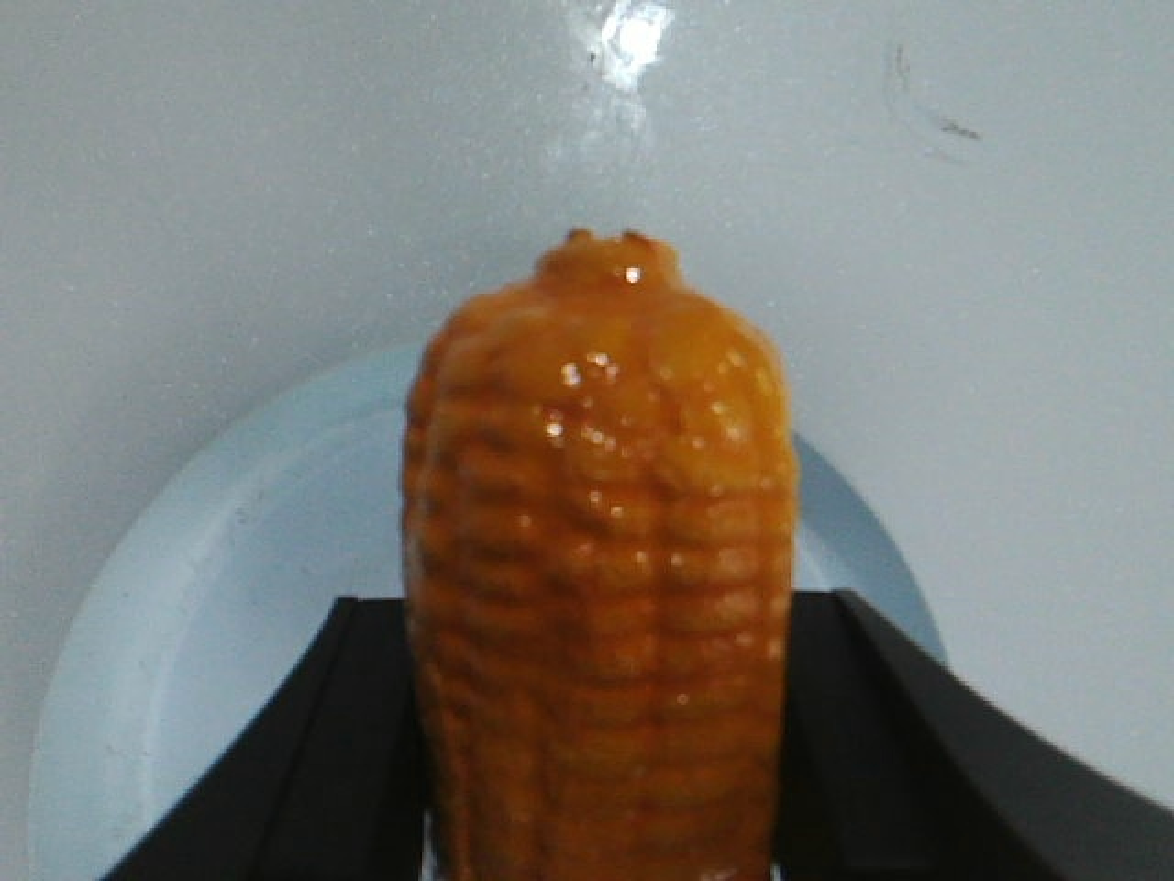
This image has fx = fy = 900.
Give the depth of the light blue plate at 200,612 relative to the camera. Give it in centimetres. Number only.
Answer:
19.0
